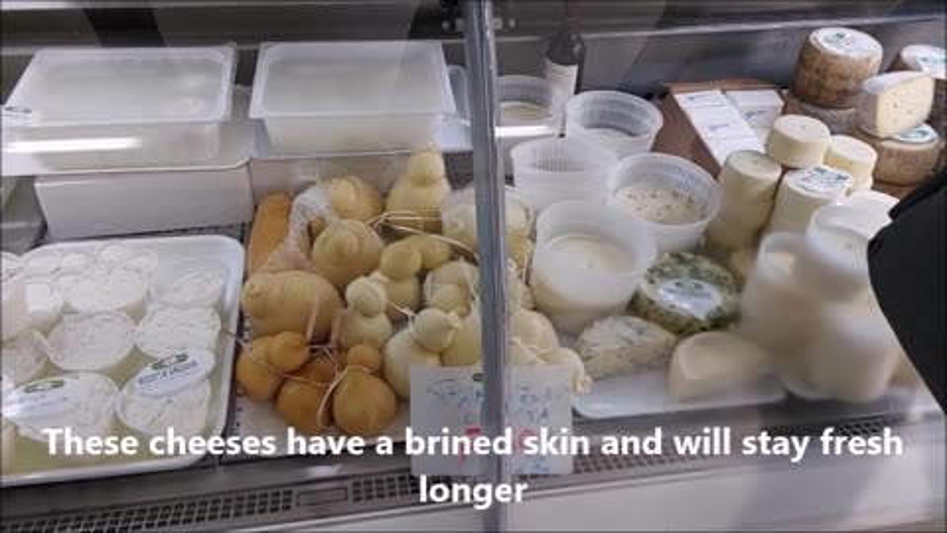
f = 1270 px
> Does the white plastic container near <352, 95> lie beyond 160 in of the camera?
Nope
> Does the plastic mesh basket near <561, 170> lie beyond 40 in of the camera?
Yep
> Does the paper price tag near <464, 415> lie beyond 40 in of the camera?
Yep
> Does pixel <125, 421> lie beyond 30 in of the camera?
Yep
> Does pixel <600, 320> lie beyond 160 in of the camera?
Nope
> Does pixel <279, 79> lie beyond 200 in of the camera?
Nope
